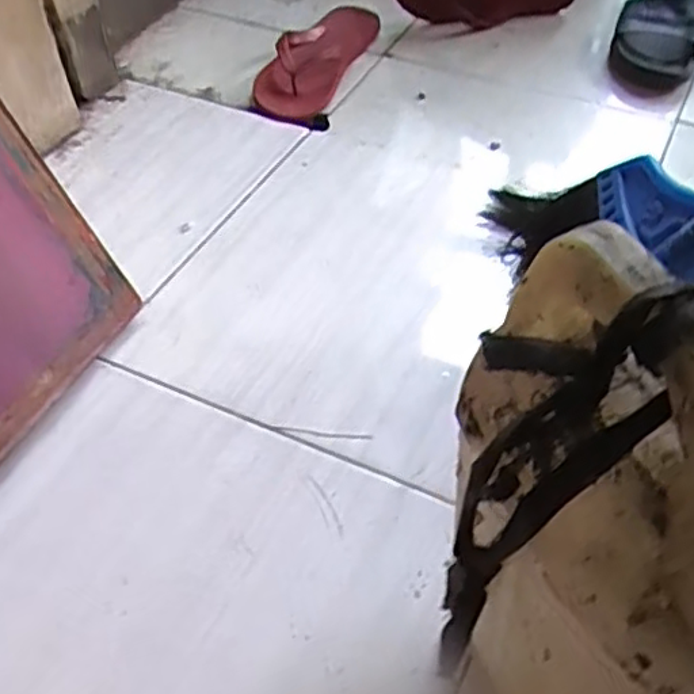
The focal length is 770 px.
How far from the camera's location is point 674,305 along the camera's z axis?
0.871 ft

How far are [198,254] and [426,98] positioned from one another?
1.218ft

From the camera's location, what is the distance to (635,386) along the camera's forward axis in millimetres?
306

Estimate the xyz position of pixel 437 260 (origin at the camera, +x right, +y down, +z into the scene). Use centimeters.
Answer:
(9.1, -8.7, 77.4)

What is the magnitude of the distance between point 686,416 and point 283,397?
1.412ft

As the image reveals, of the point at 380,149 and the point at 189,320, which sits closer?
the point at 189,320

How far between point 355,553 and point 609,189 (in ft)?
1.310

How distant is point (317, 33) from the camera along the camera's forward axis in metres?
1.057

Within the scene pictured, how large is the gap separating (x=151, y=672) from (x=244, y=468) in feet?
0.522

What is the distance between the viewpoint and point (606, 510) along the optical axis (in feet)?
0.938

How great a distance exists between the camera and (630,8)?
3.253 feet

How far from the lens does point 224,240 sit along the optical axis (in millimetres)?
804

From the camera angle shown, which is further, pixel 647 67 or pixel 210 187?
pixel 647 67

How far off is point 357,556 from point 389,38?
0.772 m

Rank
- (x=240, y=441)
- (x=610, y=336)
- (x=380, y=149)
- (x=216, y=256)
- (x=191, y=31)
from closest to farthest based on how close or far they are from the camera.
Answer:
1. (x=610, y=336)
2. (x=240, y=441)
3. (x=216, y=256)
4. (x=380, y=149)
5. (x=191, y=31)

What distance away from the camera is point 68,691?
52.4cm

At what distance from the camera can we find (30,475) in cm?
62.7

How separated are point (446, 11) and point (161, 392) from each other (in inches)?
27.48

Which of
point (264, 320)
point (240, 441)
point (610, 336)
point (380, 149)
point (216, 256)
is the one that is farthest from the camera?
point (380, 149)

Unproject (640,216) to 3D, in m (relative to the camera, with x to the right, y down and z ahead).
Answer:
(0.246, -0.110, 0.632)

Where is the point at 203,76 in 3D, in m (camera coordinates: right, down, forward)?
(-0.186, -0.351, 0.997)

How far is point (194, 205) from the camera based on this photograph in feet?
2.707

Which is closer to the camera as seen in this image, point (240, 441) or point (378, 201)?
point (240, 441)
